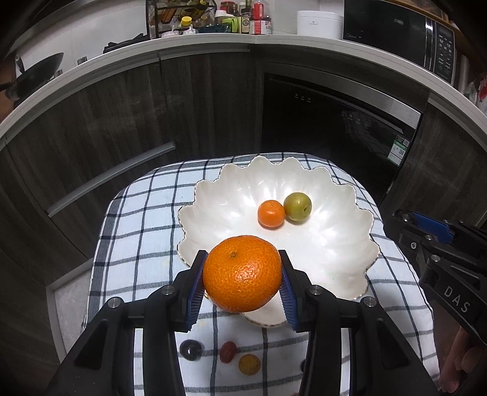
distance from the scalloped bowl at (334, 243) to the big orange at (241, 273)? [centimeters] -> About 24.3 cm, straight-line.
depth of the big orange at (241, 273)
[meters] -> It's about 0.084 m away.
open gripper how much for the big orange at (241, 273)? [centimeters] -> Something like 4.1 cm.
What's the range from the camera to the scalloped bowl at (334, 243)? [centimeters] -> 27.2 cm, roughly.
